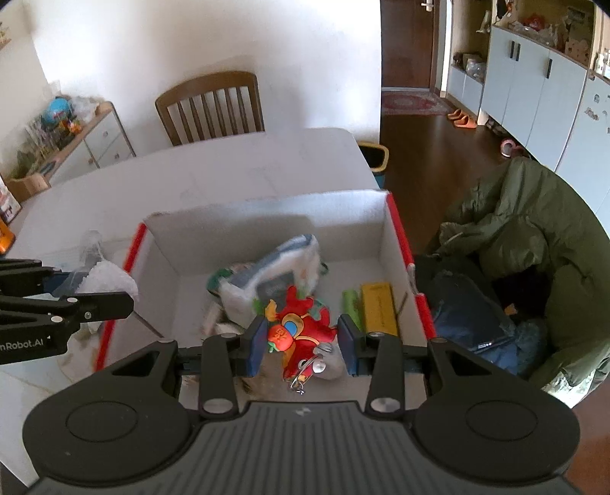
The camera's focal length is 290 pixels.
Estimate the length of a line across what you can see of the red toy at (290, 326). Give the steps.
Physical span ≈ 3.4 cm
Edge pixels: (268, 304), (313, 350)
Apparent span = sqrt((313 - 268)^2 + (350 - 304)^2) = 64 px
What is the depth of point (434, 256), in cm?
68.5
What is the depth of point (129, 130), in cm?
116.6
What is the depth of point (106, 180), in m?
0.59
